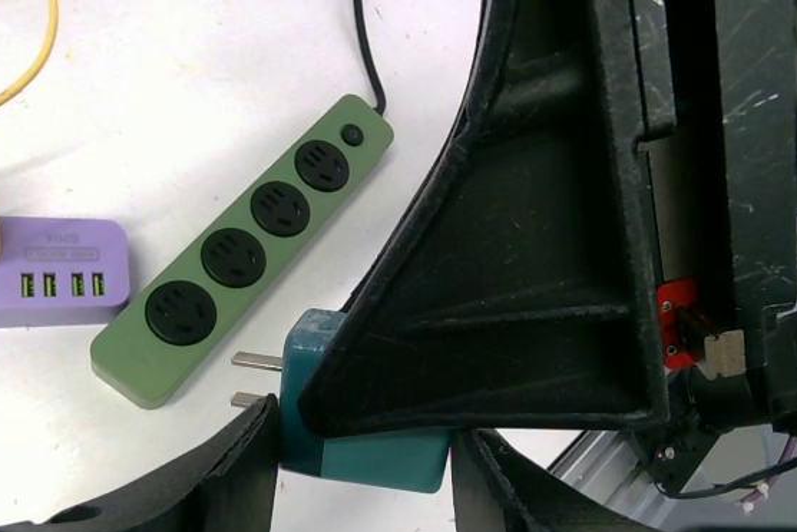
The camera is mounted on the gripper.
The photo places the green power strip seen at [162, 336] at a depth of 29.5 cm.
The photo places the purple power strip seen at [60, 271] at a depth of 28.2 cm.
To fit around the green power strip seen at [162, 336], the fingers should spread 4.8 cm.
